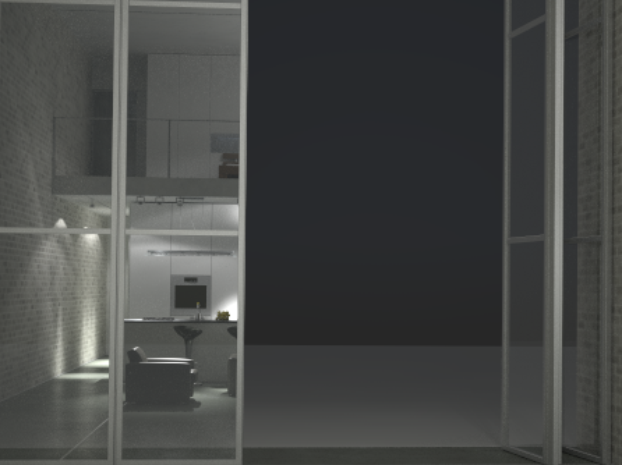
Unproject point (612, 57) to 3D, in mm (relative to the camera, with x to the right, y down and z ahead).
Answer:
(2702, -1565, 10970)

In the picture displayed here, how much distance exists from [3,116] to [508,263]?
479 centimetres

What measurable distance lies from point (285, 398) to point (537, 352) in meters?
6.59

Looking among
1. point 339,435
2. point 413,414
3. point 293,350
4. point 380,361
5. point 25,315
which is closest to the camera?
point 25,315

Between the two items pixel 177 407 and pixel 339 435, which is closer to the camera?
pixel 177 407

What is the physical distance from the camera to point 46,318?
34.9 ft

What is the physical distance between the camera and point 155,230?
1071 cm

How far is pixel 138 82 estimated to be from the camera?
10.8m

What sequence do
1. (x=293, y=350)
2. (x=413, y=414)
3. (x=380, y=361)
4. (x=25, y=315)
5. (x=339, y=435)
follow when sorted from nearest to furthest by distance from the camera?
1. (x=25, y=315)
2. (x=339, y=435)
3. (x=413, y=414)
4. (x=380, y=361)
5. (x=293, y=350)

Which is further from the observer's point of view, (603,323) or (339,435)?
(339,435)

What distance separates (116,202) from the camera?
10689 millimetres

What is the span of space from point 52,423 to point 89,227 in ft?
5.58

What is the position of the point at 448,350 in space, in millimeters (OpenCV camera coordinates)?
(3392, 2910, 30328)

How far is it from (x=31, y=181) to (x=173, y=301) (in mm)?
1580

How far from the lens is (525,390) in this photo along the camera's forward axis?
11253 mm

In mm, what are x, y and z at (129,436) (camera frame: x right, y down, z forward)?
(-1549, 1746, 10621)

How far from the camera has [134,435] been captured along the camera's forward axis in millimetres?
10622

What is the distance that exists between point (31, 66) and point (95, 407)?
2968mm

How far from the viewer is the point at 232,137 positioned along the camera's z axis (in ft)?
35.3

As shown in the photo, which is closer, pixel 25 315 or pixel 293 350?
pixel 25 315

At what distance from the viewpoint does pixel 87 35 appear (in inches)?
423

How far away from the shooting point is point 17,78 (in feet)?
35.1

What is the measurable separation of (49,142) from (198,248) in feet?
5.10
